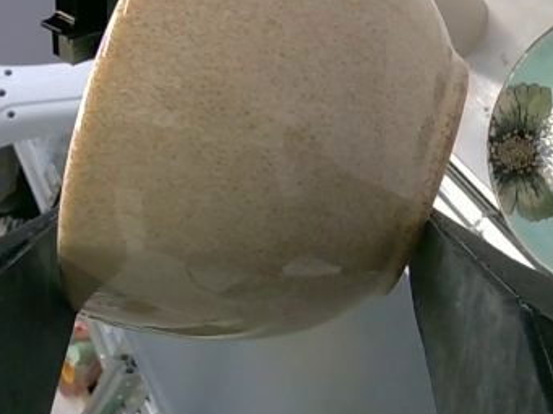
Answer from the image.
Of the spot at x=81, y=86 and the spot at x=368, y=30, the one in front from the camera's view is the spot at x=368, y=30.
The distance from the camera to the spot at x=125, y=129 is 10.4 centimeters.
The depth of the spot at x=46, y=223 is 12.6 centimeters.
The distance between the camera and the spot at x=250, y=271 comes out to 11.6 centimeters.
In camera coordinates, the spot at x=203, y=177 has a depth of 10.8 centimeters.
